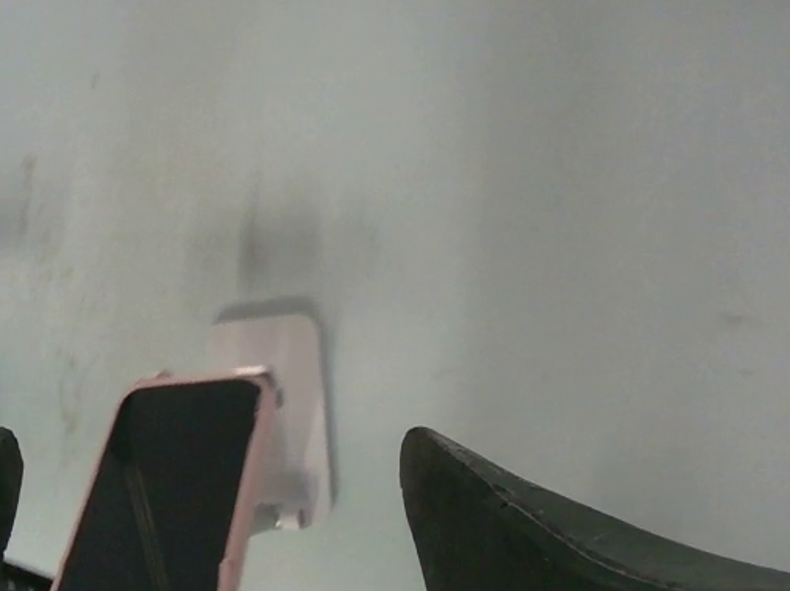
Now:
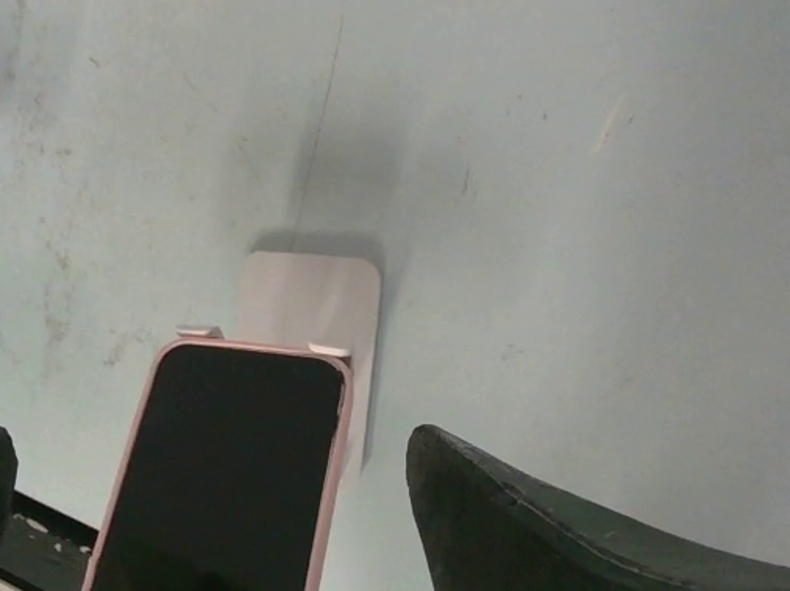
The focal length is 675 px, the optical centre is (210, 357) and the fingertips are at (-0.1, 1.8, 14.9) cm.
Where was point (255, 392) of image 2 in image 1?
[192, 415]
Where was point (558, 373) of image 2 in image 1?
[483, 383]
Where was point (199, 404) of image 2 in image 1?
[151, 438]
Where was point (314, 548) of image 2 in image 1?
[235, 519]
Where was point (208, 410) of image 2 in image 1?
[158, 442]
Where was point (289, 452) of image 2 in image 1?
[217, 457]
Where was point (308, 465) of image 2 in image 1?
[232, 467]
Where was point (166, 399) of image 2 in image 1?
[125, 439]
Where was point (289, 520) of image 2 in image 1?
[216, 507]
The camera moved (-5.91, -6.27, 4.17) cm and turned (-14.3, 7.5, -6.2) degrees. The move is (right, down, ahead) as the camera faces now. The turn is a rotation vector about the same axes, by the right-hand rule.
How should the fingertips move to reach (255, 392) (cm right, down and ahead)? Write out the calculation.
Match in image 1: (192, 415)
Lens distortion: small
With the camera's turn undone = (192, 415) rotated by (14.3, -7.5, 6.2) degrees = (105, 238)
Disparity in y = 238 − 392 = -154 px
Pixels from centre = 238 − 357 = -119 px
Depth = (focal length × move down − pixels from centre × move ahead) ÷ disparity = (675 × (-6.27) − (-119) × 4.17) ÷ (-154) = (-4232.25 − (-496.23)) ÷ (-154) = -3736.02 ÷ (-154) = 24.3 cm
Right of the camera = (x − centre x) × depth ÷ focal length = (255 − 210) × 24.3 ÷ 675 = 1.6 cm
Down from the camera = (y − centre y) × depth ÷ focal length = (392 − 357) × 24.3 ÷ 675 = 1.3 cm
From the fingertips = (right, down, depth) − fingertips = (1.6, 1.3, 24.3) − (-0.1, 1.8, 14.9) = (1.7, -0.5, 9.4) cm
If I closed now, would that point be between the fingertips? no
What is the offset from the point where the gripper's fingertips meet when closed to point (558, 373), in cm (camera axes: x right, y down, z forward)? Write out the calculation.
Match in image 1: (483, 383)
Lens distortion: small
With the camera's turn undone = (483, 383) rotated by (14.3, -7.5, 6.2) degrees = (393, 239)
Disparity in x = 393 − 558 = -165 px
Pixels from centre = 393 − 210 = 183 px
Depth = (focal length × move right − pixels from centre × move ahead) ÷ disparity = (675 × (-5.91) − 183 × 4.17) ÷ (-165) = (-3989.25 − 763.11) ÷ (-165) = -4752.36 ÷ (-165) = 28.8 cm
Right of the camera ≈ 15.0 cm
Down from the camera ≈ 0.7 cm
From the fingertips = (right, down, depth) − fingertips = (15.0, 0.7, 28.8) − (-0.1, 1.8, 14.9) = (15.1, -1.1, 13.9) cm
If I closed now, would that point be between the fingertips? no
